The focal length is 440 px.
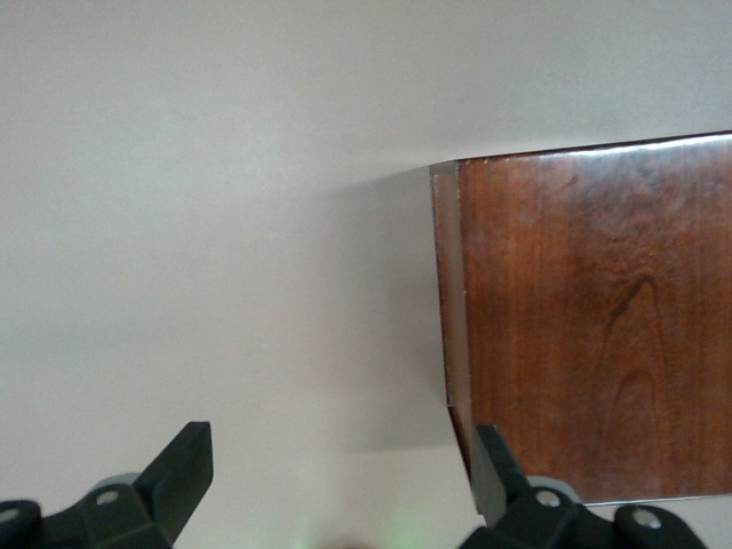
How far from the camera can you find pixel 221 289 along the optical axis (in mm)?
616

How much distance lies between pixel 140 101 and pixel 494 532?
0.635 m

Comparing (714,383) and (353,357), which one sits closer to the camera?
(714,383)

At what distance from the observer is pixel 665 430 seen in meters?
0.415

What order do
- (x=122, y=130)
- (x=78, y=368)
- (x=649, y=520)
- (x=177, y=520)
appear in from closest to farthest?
(x=649, y=520) → (x=177, y=520) → (x=122, y=130) → (x=78, y=368)

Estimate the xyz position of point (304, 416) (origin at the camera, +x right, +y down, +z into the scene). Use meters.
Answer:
(-0.096, 0.204, 0.656)

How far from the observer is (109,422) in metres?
0.667

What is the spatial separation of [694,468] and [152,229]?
681 millimetres

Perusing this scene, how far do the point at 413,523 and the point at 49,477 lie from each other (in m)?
0.575

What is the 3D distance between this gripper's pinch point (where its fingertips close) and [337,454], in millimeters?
544

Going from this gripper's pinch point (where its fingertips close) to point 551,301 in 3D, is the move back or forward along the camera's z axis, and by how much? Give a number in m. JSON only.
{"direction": "forward", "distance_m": 0.225}

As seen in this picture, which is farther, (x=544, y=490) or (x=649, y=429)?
(x=649, y=429)

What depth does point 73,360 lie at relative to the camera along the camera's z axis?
0.646m

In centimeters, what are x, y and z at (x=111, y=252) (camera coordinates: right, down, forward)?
(-35.7, -3.8, 60.9)

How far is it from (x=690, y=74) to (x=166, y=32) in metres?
0.647

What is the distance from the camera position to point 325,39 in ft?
1.777

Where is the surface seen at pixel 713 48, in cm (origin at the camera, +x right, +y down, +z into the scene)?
(41.4, -27.8, 53.2)

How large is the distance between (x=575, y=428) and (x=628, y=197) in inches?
8.50

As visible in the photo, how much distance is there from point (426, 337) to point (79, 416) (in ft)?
1.759

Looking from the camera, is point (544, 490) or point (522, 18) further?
point (522, 18)

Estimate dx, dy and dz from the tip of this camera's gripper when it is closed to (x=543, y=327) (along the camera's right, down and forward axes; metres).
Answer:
(0.166, -0.019, 0.230)

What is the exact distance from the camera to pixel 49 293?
0.624 metres

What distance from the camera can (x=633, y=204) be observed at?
1.208 ft

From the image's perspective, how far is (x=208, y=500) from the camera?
69.2 centimetres

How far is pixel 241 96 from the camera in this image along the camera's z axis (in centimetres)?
55.9

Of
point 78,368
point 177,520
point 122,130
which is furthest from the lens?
point 78,368

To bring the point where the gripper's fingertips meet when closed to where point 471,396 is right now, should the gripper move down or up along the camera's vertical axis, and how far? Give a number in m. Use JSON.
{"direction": "down", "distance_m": 0.047}
